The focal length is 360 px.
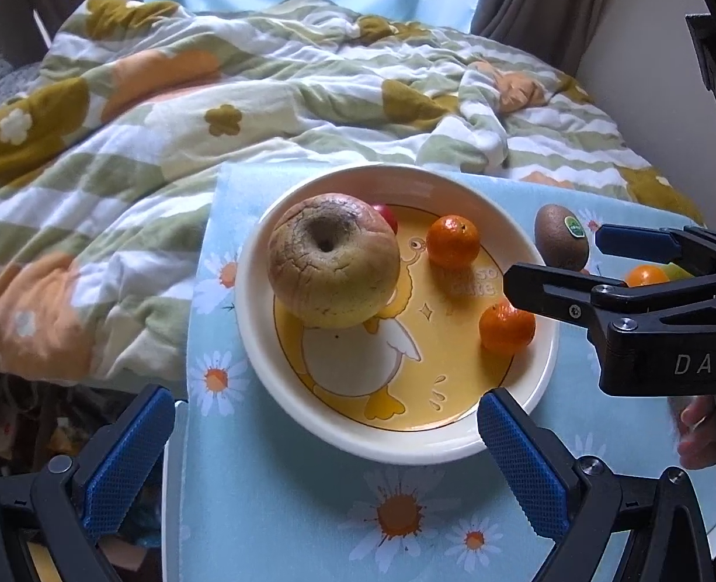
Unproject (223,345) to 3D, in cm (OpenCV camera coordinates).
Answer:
(-8.1, 3.4, 20.7)

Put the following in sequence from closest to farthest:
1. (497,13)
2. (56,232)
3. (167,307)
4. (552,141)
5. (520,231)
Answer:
(520,231) < (167,307) < (56,232) < (552,141) < (497,13)

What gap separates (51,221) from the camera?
41.4cm

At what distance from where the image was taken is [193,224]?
0.409 metres

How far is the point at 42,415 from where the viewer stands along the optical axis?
1.675 ft

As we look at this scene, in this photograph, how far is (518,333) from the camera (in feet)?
0.642

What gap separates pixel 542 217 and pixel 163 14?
2.890ft

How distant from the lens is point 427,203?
0.265 meters

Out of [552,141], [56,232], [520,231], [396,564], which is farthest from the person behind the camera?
[552,141]

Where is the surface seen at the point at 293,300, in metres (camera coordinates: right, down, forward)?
(-0.032, 0.005, 0.175)

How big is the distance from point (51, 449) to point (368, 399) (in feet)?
2.441

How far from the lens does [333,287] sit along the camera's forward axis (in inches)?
6.62

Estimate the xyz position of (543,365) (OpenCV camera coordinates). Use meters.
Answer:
(0.112, 0.045, 0.192)

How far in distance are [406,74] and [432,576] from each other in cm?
91.6

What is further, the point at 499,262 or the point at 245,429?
the point at 499,262

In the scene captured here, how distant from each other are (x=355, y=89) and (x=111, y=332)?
0.586 meters

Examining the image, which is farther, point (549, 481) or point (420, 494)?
point (420, 494)

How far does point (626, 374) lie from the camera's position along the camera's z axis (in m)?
0.075

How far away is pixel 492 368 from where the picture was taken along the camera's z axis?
0.705 feet

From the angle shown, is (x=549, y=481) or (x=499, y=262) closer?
(x=549, y=481)

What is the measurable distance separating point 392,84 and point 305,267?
60.0 centimetres

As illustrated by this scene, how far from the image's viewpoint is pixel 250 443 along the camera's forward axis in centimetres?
18.1

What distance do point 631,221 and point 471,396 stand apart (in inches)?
12.70
